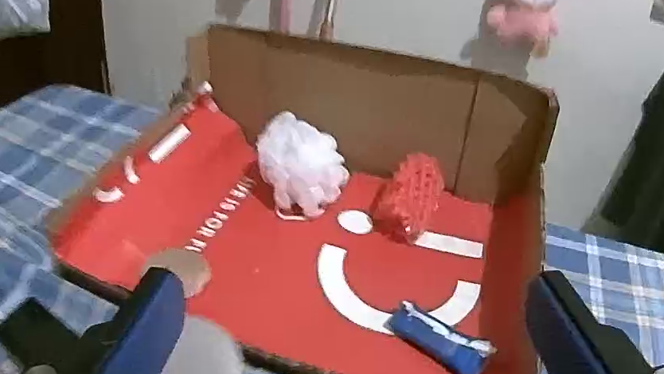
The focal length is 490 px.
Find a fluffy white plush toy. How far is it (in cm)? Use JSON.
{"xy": [300, 161], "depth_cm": 43.1}
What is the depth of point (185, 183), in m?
0.456
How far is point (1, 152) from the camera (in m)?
0.493
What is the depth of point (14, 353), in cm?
21.9
